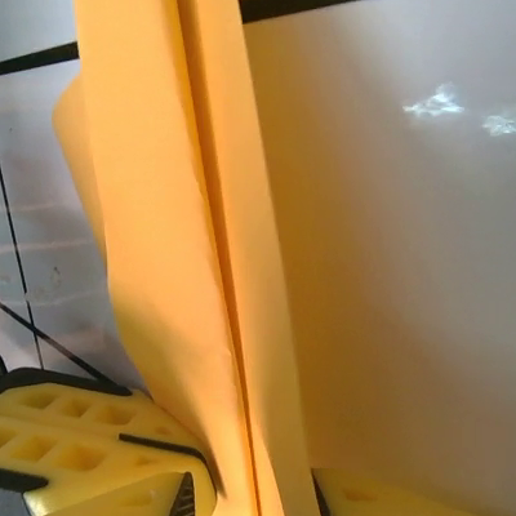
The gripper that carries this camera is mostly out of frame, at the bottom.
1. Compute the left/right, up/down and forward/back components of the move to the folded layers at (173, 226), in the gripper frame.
1.4 cm to the left; 4.4 cm up; 2.4 cm forward
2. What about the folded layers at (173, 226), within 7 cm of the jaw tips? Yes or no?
yes
